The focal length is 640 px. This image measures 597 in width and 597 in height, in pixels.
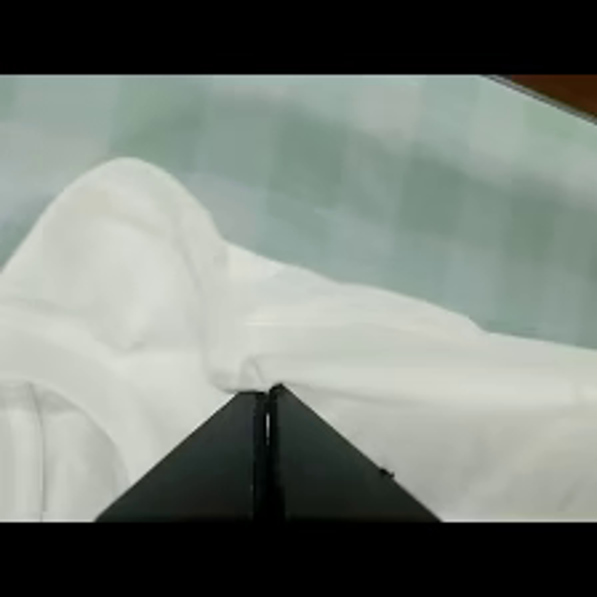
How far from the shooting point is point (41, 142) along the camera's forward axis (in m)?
0.269

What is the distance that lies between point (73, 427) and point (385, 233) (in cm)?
18.6

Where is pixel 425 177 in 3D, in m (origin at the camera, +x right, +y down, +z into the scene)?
(0.081, -0.073, 0.355)

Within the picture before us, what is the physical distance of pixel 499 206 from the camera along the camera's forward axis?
1.244 ft

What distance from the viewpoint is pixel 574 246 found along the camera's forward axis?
1.338 feet

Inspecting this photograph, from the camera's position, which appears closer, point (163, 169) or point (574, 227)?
point (163, 169)

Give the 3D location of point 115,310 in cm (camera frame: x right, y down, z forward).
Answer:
(-7.2, 0.1, 28.3)

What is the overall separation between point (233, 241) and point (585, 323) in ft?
0.818

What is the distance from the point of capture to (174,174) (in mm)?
295

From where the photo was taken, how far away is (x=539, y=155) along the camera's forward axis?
0.391 meters

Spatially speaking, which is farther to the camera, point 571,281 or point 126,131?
point 571,281

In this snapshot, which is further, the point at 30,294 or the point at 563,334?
the point at 563,334

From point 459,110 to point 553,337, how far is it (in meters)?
0.156

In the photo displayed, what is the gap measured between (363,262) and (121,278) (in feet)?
0.427

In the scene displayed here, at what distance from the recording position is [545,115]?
0.391 metres

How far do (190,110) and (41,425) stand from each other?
156 mm

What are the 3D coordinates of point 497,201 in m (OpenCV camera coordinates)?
(0.129, -0.064, 0.378)

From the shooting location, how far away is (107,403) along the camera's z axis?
0.286m

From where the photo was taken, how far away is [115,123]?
0.281 metres

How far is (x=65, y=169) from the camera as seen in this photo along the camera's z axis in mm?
274

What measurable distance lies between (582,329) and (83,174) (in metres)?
0.322
